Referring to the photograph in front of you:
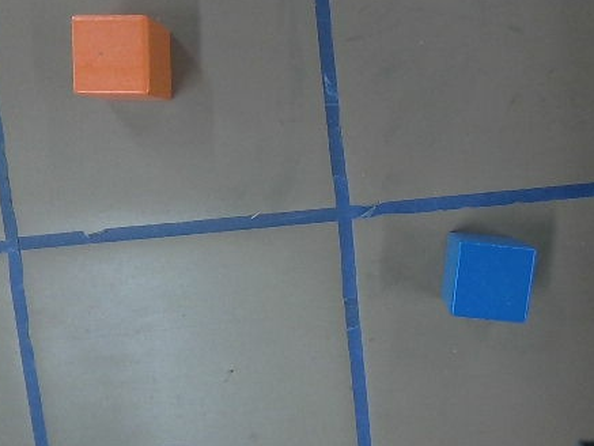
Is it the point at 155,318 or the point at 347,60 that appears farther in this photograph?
the point at 155,318

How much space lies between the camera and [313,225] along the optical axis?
0.452 m

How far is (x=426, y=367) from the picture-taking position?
454 millimetres

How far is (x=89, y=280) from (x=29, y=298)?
48 millimetres

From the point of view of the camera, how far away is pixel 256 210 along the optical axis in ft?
1.492

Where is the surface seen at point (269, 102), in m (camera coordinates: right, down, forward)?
(-0.019, -0.084, 0.446)

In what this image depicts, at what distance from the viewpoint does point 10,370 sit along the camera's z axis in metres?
0.487

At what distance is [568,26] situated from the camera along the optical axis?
0.419 meters

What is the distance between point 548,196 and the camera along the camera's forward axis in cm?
43.2

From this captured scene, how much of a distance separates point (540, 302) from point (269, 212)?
20.3 cm

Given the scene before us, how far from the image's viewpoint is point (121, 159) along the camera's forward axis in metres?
0.461

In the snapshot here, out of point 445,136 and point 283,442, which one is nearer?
point 445,136

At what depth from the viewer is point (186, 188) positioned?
45.9 cm

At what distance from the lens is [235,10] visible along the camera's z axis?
0.442 meters

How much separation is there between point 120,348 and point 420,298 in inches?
8.86

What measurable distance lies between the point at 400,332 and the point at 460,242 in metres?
0.094

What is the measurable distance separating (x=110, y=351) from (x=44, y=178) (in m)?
0.135

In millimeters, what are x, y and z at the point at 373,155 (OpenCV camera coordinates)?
(53, -47, 442)

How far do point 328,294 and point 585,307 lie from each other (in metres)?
0.183

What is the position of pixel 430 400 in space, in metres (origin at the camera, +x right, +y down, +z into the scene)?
(0.097, 0.130, 0.456)
